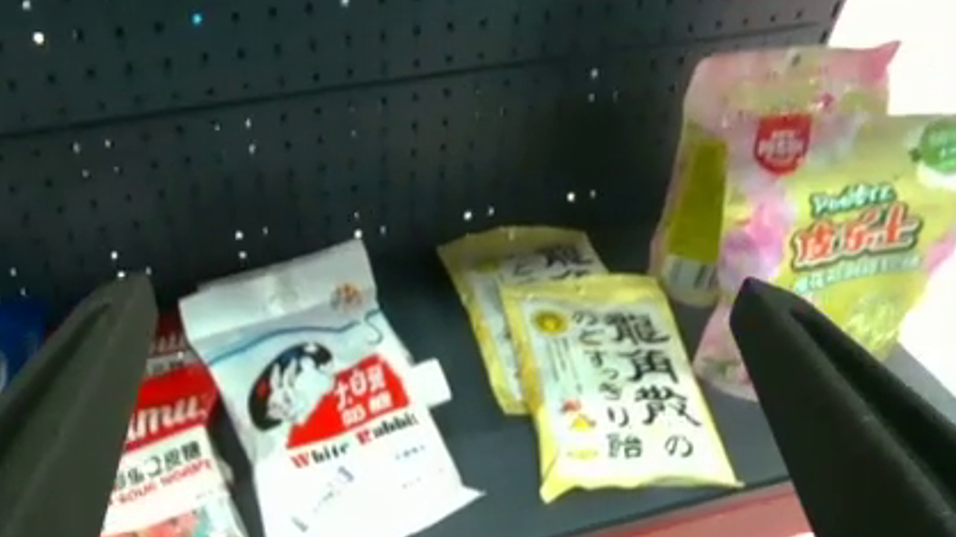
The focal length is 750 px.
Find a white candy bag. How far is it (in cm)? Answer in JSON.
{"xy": [289, 332], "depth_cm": 53.0}
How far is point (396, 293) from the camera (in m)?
0.631
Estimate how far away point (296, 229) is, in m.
0.621
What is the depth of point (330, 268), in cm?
56.3
